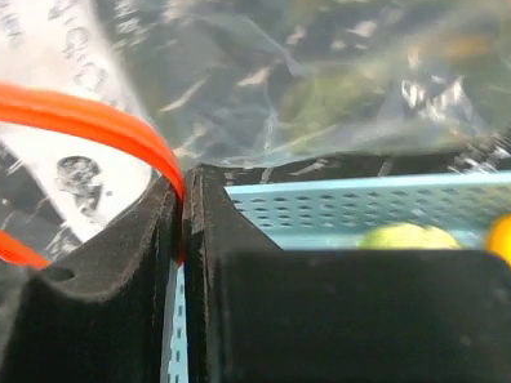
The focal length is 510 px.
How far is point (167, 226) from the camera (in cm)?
10.9
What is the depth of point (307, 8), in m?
0.484
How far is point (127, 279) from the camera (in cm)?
6.7
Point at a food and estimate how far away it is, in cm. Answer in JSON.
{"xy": [399, 235], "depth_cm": 29.8}
